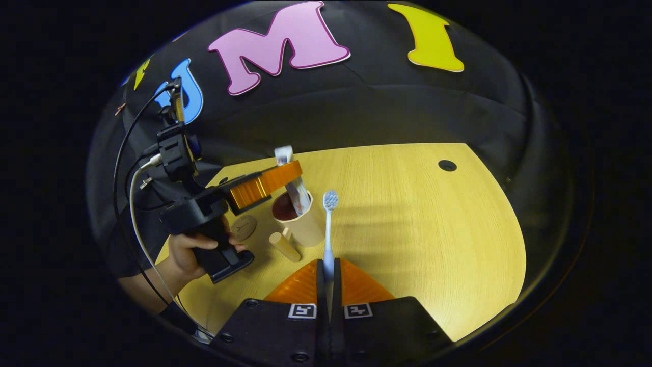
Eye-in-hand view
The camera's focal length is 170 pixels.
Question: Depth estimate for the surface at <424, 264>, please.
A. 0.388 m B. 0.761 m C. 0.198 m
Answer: C.

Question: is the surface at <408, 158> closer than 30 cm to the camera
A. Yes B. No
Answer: B.

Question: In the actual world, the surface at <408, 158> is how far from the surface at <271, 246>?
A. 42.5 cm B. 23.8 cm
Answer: A.

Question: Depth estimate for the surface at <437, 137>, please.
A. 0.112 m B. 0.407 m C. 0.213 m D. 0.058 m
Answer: B.

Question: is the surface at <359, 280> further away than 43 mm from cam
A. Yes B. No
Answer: A.

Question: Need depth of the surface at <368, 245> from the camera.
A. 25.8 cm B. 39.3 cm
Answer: A.

